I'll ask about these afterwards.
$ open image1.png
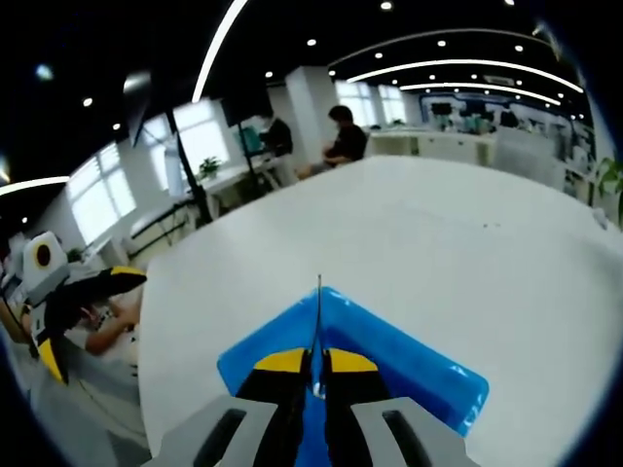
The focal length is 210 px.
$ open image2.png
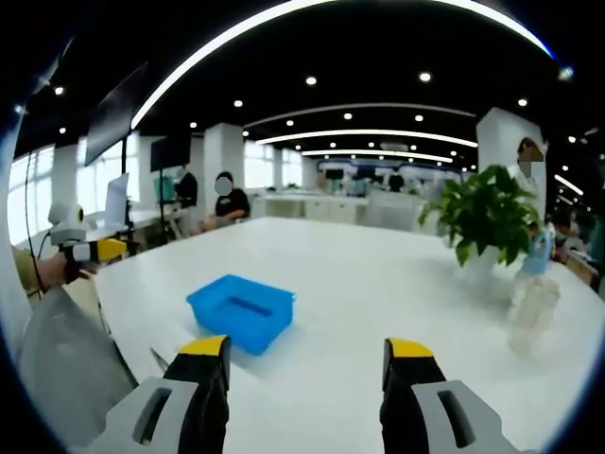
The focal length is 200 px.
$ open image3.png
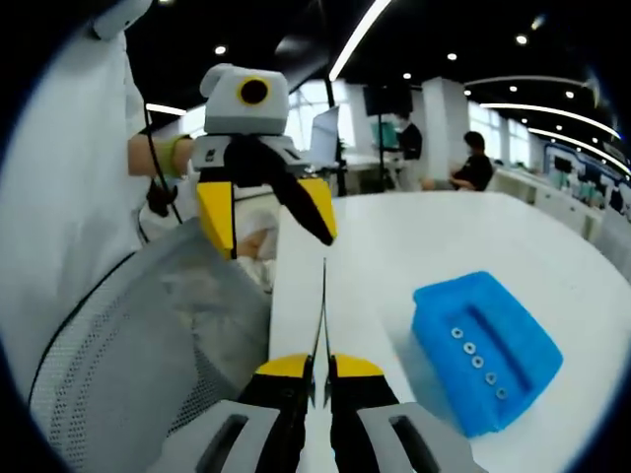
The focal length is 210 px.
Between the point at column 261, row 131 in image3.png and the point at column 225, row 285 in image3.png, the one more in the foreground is the point at column 261, row 131 in image3.png.
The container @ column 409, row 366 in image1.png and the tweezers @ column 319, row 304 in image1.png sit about 9.6 centimetres from each other.
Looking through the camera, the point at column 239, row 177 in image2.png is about 405.9 centimetres away.
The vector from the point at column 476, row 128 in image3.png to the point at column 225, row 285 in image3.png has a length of 559.6 centimetres.
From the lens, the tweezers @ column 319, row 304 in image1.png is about 18.3 centimetres away.
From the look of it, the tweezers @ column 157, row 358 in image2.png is 20.8 centimetres from the camera.
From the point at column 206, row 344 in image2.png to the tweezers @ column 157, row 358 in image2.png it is 21.3 centimetres.
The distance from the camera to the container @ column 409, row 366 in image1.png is 12.8 centimetres.
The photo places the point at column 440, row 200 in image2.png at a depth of 49.7 centimetres.
